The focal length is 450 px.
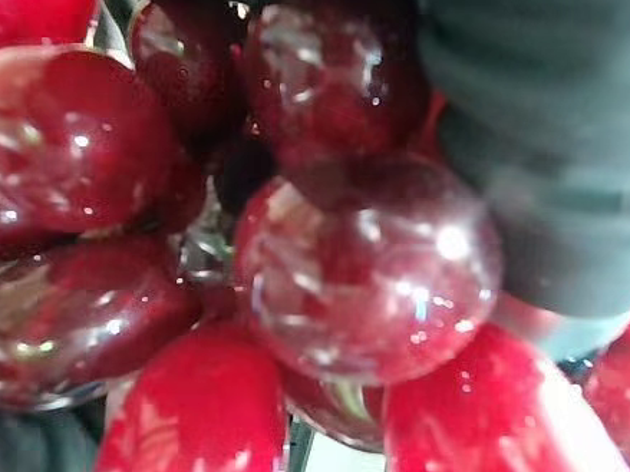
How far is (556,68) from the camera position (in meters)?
0.04

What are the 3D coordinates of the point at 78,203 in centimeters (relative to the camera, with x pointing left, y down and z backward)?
(3.5, -0.5, -6.8)

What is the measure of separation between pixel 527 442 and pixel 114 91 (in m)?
0.07

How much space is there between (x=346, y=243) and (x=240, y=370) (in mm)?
30

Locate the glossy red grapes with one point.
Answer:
(286,293)

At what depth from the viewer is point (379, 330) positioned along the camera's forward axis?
0.05m

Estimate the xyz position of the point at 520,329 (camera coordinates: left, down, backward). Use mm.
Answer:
(-30, 14, -65)

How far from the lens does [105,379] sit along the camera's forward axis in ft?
0.25

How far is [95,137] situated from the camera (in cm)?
6.5

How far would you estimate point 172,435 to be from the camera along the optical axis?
0.205 ft

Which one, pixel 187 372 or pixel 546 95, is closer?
pixel 546 95

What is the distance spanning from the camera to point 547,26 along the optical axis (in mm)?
42

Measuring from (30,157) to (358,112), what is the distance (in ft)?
0.15

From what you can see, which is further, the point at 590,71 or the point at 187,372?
the point at 187,372

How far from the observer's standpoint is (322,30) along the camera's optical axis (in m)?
0.06

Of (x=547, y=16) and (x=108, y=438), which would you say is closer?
(x=547, y=16)

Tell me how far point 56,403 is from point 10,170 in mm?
40

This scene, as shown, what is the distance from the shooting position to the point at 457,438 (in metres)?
0.06
